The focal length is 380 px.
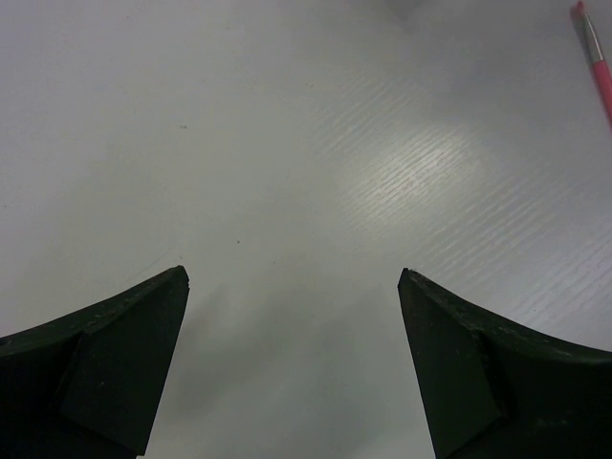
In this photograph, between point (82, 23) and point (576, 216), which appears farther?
point (82, 23)

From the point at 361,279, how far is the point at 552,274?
110 millimetres

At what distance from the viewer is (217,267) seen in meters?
0.235

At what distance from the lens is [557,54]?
22.3 centimetres

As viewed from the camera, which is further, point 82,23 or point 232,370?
point 82,23

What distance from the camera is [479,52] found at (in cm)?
22.8

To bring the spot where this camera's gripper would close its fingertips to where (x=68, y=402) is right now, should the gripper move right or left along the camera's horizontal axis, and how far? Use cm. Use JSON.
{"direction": "left", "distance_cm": 4.3}

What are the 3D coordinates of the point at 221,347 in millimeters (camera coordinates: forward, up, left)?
(231, -73, 55)

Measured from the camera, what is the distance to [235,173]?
0.779ft

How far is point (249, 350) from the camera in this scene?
22.9cm

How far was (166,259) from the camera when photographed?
23.8 cm

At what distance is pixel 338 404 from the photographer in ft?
0.729

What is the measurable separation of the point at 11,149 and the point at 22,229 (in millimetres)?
56

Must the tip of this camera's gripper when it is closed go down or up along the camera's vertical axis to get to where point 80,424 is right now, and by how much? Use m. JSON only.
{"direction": "down", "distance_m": 0.024}

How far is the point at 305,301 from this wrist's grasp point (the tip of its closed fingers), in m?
0.083

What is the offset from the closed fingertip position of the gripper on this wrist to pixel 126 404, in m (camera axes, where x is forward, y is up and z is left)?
(-0.049, -0.029, 0.043)

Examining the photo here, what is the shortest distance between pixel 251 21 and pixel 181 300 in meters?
0.193

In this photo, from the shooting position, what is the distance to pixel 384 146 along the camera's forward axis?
229mm

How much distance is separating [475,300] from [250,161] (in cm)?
16.1

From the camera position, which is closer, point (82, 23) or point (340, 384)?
point (340, 384)

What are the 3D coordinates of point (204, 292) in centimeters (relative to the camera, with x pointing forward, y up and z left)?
(23.4, -3.9, 6.6)

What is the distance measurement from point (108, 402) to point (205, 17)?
0.241 metres

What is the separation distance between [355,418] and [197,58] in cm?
24.7

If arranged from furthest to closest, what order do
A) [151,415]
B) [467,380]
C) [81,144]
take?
[81,144]
[151,415]
[467,380]

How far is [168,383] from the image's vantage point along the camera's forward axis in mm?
233

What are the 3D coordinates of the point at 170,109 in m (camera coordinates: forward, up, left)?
(0.245, 0.079, 0.091)

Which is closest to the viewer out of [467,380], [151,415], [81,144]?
[467,380]
